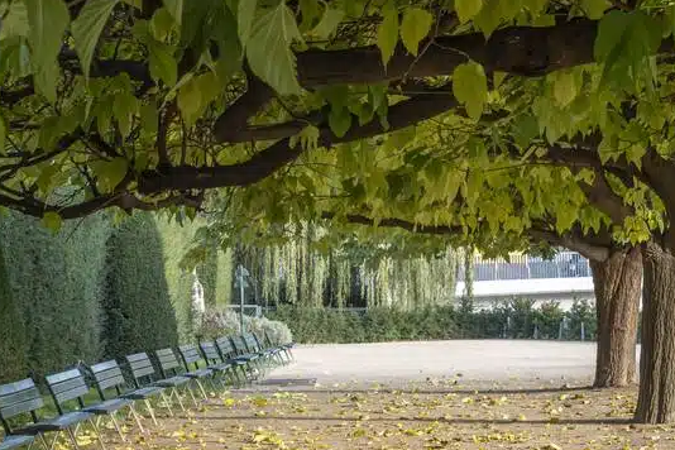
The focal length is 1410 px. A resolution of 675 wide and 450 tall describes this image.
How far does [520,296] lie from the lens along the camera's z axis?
219ft

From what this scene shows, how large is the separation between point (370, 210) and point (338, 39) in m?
8.59

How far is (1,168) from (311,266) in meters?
30.3

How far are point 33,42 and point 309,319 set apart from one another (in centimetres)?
4921

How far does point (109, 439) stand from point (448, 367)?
18456 mm

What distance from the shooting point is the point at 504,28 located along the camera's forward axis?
670 cm

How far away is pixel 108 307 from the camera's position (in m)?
26.9

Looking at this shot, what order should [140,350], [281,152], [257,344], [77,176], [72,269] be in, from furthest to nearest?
[257,344] > [140,350] > [72,269] > [77,176] > [281,152]

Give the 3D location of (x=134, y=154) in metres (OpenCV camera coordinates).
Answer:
(-1.24, -0.43, 8.83)

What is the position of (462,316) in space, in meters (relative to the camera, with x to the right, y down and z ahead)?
(4.81, 3.53, 54.20)

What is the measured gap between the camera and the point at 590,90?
7.48m

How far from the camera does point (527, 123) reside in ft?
25.2

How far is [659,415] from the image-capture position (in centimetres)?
1798

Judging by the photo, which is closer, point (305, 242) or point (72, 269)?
point (72, 269)

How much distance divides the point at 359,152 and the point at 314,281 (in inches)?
1255

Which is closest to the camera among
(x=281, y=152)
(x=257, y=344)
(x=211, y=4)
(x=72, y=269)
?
(x=211, y=4)

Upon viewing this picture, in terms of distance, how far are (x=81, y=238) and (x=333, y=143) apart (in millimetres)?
16161

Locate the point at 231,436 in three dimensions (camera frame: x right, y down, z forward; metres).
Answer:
(-1.32, 2.67, 17.89)

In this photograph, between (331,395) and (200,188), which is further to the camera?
(331,395)

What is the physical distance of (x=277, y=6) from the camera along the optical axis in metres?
3.17

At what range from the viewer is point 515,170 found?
14.4m

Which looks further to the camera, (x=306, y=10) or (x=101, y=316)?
(x=101, y=316)

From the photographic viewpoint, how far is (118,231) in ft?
88.2
